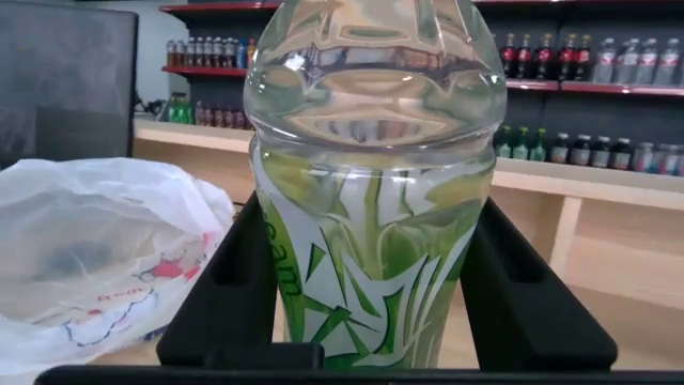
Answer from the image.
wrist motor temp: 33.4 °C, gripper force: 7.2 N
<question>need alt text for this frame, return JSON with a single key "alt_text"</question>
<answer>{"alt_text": "A clear bottle with a green and white label between black gripper fingers, with a white plastic bag to the left and shelves of drinks behind"}</answer>
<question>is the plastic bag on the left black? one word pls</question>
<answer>No</answer>
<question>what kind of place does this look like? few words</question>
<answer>a shop with drink shelves</answer>
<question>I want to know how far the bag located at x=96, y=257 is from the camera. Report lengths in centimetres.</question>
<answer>49.4 centimetres.</answer>
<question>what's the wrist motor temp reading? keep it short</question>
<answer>33.4 °C</answer>
